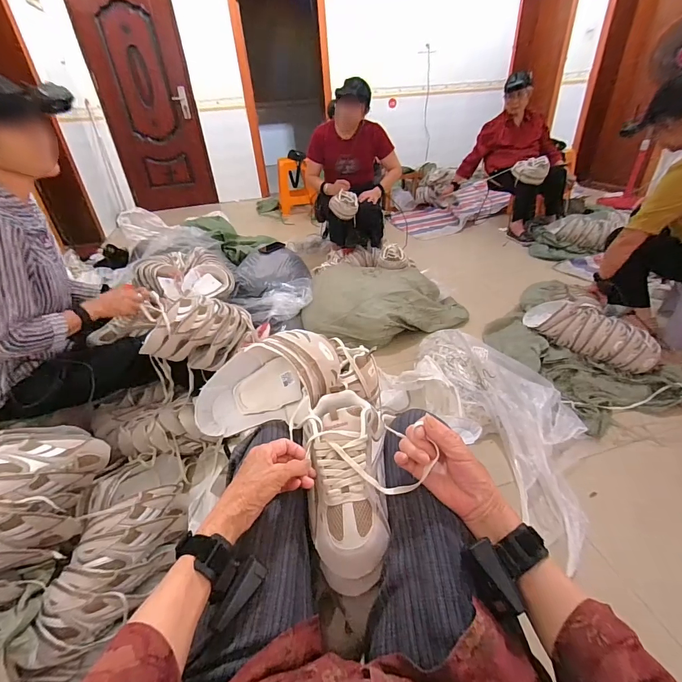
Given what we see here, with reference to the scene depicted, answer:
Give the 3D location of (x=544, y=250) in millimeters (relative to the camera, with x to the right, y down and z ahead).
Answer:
(1167, -516, 2088)

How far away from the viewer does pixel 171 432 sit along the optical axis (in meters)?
0.995

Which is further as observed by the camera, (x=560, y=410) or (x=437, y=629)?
(x=560, y=410)

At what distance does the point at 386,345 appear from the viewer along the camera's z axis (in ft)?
5.090

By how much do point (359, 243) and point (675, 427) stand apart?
1.555 meters

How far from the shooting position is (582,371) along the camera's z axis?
1259 millimetres

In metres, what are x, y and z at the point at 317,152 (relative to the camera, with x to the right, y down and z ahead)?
(-0.127, -1.024, 1.979)

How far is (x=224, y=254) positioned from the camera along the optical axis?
2129mm

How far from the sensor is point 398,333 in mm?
1529

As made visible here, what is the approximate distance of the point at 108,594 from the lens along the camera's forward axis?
26.63 inches

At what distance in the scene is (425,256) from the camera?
2.511 meters

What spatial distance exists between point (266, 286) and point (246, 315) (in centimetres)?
57.6

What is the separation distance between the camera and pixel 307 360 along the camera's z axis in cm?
58.7

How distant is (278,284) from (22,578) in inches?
50.32

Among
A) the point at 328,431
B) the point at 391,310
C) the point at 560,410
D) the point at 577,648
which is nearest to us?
the point at 577,648

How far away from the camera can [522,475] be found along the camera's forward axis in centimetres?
94.6

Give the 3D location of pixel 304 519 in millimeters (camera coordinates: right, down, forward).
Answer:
(-49, 237, 483)

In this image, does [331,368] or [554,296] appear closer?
[331,368]

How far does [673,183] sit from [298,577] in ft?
4.709

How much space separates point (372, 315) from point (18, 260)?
1.058 meters

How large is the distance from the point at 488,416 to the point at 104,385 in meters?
1.128

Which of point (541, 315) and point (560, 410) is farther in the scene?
point (541, 315)

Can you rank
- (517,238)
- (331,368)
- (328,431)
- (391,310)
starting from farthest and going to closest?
1. (517,238)
2. (391,310)
3. (331,368)
4. (328,431)
